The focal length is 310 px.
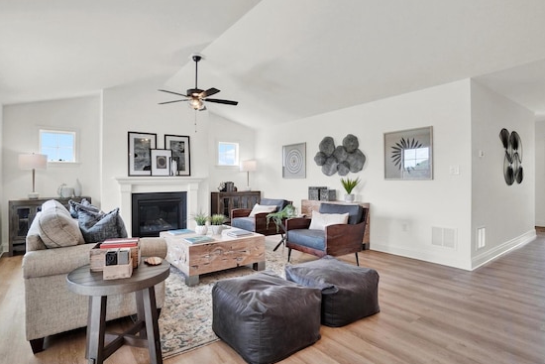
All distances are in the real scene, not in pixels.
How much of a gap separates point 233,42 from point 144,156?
2895 millimetres

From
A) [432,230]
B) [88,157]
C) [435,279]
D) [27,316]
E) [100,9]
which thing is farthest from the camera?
[88,157]

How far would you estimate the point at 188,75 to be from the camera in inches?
206

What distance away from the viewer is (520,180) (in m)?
5.47

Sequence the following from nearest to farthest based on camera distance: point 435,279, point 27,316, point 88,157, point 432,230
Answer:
1. point 27,316
2. point 435,279
3. point 432,230
4. point 88,157

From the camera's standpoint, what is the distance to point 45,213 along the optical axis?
2242 mm

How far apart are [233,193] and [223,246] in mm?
3485

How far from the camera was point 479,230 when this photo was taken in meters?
4.24

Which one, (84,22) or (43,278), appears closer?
(43,278)

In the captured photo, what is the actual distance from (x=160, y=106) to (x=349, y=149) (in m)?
3.64

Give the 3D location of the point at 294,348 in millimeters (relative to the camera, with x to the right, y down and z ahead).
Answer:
(146, 1118, 2083)

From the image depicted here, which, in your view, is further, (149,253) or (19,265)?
(19,265)

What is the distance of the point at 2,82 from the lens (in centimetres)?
360

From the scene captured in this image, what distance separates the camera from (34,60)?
311 cm

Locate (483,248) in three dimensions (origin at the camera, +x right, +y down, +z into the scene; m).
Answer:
(2.86, 0.90, 4.33)

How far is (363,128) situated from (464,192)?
6.02 ft

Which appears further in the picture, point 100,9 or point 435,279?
point 435,279

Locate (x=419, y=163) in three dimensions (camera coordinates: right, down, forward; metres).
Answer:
(2.12, -0.27, 4.54)

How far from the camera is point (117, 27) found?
2.83 meters

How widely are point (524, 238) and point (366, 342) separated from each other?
509cm

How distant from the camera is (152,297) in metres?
1.86

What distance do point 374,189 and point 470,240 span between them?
150cm

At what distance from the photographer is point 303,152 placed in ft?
20.9
